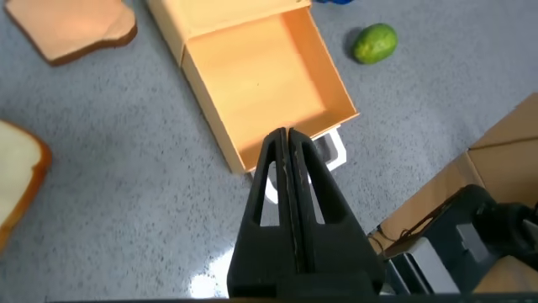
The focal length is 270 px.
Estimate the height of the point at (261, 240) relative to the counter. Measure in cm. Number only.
29.0

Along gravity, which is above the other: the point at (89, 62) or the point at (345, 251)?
point at (345, 251)

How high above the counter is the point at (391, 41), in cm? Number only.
5.9

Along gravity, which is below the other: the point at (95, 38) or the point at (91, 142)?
point at (91, 142)

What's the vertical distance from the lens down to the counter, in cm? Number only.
36.4

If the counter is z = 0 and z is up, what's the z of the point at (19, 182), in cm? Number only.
2.0

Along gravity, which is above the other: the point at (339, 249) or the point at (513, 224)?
point at (339, 249)

